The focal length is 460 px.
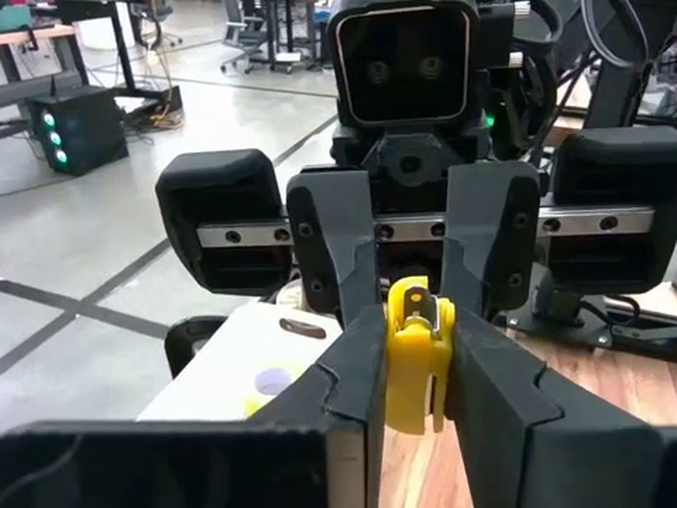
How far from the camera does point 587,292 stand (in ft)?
0.59

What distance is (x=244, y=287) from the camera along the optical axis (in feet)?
0.68

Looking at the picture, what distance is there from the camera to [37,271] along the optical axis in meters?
2.39

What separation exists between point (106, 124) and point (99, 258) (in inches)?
60.70

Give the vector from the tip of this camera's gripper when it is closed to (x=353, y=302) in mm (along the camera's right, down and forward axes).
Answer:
(-14, -6, 28)

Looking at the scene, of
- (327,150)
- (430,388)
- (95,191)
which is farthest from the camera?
(327,150)

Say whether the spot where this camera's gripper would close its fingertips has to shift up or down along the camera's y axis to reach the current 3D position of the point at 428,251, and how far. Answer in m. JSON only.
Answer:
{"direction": "up", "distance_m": 0.021}

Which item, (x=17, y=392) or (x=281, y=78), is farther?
(x=281, y=78)

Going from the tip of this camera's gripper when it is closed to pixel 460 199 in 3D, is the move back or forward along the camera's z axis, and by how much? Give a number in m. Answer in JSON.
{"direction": "forward", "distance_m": 0.042}

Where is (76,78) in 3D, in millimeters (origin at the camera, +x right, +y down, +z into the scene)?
(-2011, -1355, 3675)

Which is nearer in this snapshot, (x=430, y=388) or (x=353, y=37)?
(x=430, y=388)

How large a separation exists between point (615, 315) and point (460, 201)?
0.56 meters

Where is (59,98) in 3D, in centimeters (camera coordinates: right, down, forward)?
(-193.0, -108.4, 331.9)

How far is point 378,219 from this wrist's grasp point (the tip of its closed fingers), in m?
0.07

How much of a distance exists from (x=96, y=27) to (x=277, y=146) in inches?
89.67

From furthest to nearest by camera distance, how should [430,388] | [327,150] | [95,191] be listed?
[327,150]
[95,191]
[430,388]

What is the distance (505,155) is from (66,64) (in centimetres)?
433.3

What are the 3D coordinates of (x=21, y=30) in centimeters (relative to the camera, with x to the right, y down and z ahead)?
(-212.3, -150.5, 323.7)

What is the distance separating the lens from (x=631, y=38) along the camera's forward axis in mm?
380

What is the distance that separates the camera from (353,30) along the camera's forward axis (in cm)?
15.2

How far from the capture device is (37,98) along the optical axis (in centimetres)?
331.7

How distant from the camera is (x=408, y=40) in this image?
15.5 centimetres

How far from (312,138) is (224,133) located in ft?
2.71

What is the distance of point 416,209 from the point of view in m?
0.18

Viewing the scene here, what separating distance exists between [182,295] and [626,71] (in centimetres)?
207.6

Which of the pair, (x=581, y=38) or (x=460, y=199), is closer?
(x=460, y=199)

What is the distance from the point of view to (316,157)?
3.70 meters
